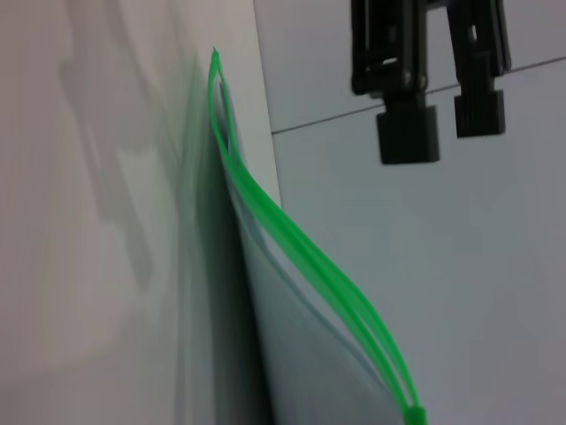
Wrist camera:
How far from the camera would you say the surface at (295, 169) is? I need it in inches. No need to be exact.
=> 23 in
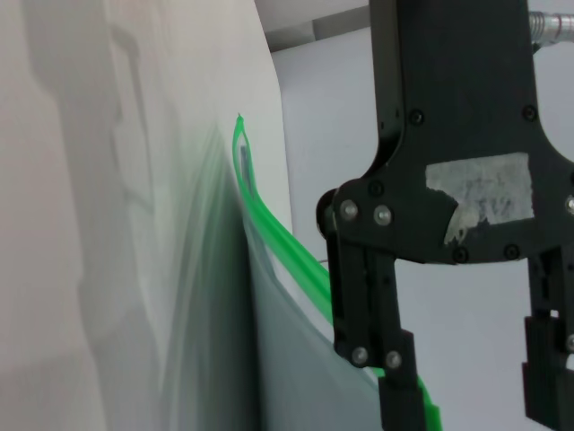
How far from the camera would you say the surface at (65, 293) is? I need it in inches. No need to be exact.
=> 6 in
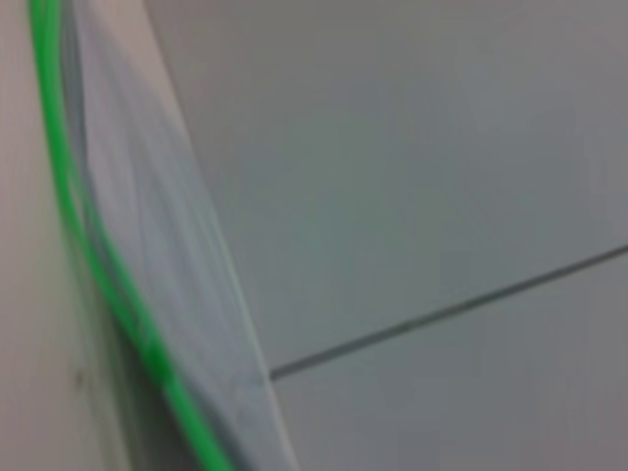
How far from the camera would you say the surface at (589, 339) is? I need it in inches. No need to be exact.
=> 18 in
